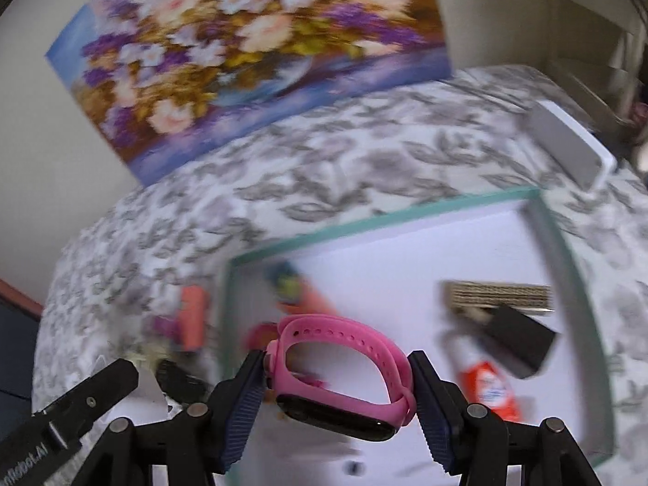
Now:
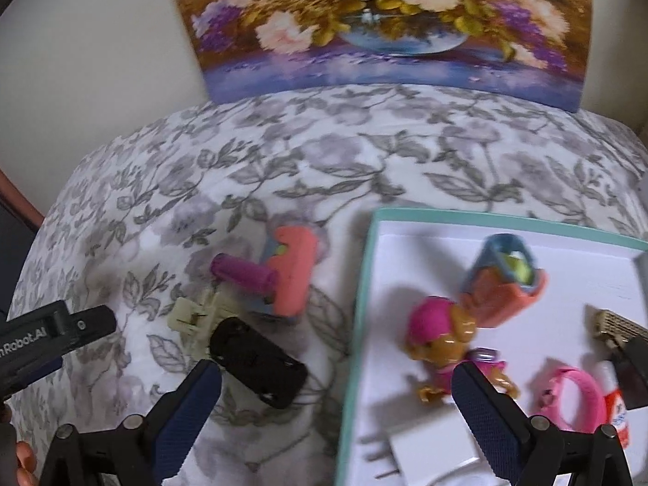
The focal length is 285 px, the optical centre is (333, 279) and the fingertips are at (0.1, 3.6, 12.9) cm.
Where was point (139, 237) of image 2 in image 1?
[110, 314]
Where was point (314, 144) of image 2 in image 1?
[205, 211]
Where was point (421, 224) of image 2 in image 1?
[268, 258]
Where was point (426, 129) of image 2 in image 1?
[286, 164]
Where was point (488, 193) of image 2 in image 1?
[333, 206]
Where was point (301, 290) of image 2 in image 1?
[198, 330]
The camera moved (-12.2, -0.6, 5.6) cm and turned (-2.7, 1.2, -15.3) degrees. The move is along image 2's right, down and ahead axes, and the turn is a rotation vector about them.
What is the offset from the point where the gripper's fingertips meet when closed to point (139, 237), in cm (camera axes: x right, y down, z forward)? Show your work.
Same point in image 1: (110, 314)
Lens distortion: too large to triangulate
Estimated depth ≈ 25.3 cm
Right of the camera ≈ -20.9 cm
Down from the camera ≈ -4.5 cm
From the fingertips = (right, down, depth) - fingertips = (-20.9, -4.5, 25.3) - (0.1, 3.6, 12.9) = (-21.0, -8.1, 12.4) cm
Between the fingers? no
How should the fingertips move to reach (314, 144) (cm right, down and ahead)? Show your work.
Same point in image 1: (205, 211)
Lens distortion: too large to triangulate
Estimated depth ≈ 25.6 cm
Right of the camera ≈ -1.9 cm
Down from the camera ≈ -13.2 cm
From the fingertips = (right, down, depth) - fingertips = (-1.9, -13.2, 25.6) - (0.1, 3.6, 12.9) = (-2.0, -16.8, 12.7) cm
Between the fingers? no
